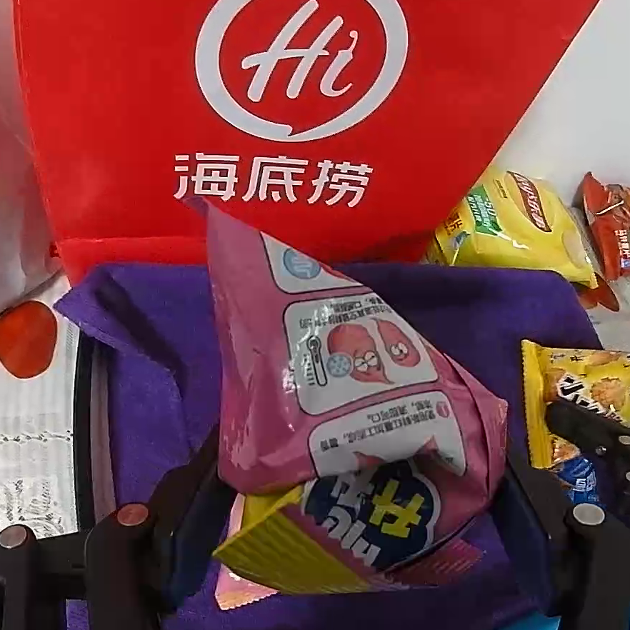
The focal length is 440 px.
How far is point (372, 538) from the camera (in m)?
0.08
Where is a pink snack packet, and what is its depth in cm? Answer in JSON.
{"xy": [337, 400], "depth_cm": 8.1}
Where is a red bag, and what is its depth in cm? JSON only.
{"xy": [301, 23], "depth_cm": 13.4}
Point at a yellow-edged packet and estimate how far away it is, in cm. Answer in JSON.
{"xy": [626, 387], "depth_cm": 18.4}
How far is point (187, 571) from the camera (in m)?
0.07
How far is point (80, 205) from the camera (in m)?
0.17
